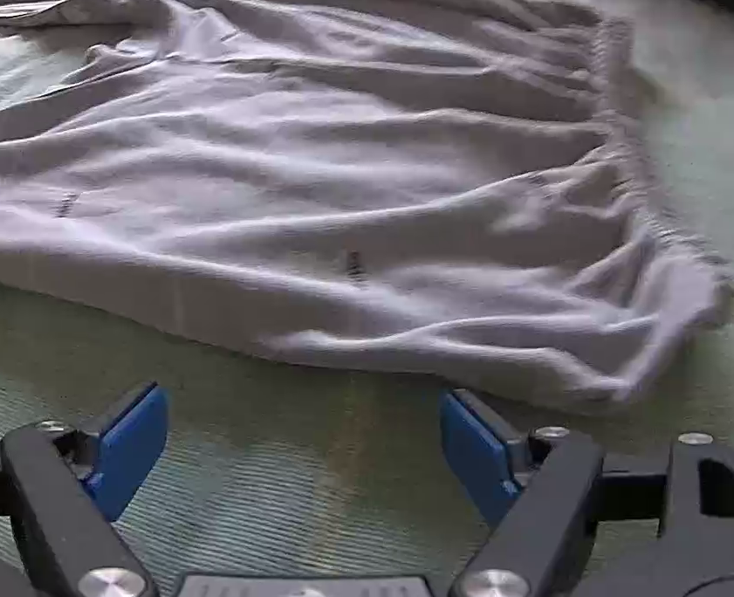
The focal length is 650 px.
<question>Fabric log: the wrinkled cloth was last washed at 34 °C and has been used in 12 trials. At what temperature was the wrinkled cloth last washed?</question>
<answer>34 °C</answer>
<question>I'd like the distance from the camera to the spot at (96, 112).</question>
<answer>Around 27.4 centimetres</answer>
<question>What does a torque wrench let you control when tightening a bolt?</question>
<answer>It lets you control how much turning force is applied to the bolt.</answer>
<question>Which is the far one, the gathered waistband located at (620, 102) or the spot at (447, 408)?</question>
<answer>The gathered waistband located at (620, 102)</answer>
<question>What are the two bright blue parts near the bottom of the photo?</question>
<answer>Gripper finger pads</answer>
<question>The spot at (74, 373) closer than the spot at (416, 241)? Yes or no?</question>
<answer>Yes</answer>
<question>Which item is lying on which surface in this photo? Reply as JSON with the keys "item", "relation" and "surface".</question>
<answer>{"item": "pale wrinkled fabric", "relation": "on", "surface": "greenish ribbed surface"}</answer>
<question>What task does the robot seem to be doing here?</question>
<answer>It seems to be getting ready to grasp or handle a piece of cloth laid out on a surface.</answer>
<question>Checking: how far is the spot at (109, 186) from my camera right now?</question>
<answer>Around 23.5 centimetres</answer>
